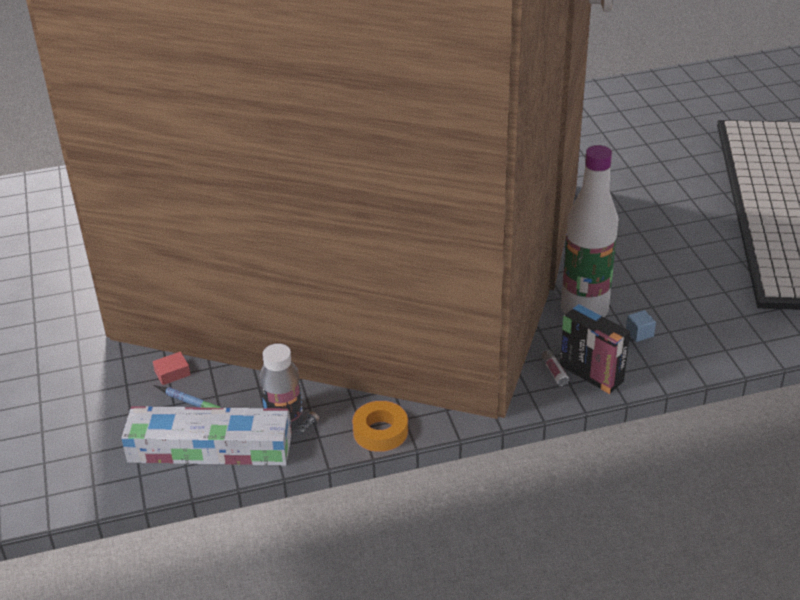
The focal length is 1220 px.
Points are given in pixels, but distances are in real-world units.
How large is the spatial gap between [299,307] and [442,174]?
0.884 feet

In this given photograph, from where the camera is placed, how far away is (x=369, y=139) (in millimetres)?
1208

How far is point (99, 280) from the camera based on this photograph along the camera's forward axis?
1.46m

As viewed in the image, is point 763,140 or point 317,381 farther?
point 763,140

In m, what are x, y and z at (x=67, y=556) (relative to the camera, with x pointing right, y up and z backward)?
(-0.574, -0.443, -2.110)

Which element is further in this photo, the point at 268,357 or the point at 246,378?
the point at 246,378

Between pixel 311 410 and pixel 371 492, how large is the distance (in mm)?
822

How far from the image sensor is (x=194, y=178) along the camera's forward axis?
1.31 meters

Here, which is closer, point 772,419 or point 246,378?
point 246,378

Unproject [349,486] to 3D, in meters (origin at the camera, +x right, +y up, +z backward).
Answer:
(-0.092, -0.338, -2.218)

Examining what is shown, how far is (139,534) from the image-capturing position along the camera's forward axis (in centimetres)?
214.4

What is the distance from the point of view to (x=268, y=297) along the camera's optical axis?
1.39 metres

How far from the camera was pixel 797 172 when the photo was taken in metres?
1.74

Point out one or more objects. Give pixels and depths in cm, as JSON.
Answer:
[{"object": "box", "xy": [207, 435], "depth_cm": 133.2}]

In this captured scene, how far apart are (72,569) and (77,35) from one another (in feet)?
3.75

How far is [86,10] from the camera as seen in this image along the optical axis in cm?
121.6

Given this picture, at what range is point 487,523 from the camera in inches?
84.37

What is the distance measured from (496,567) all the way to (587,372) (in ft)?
2.42
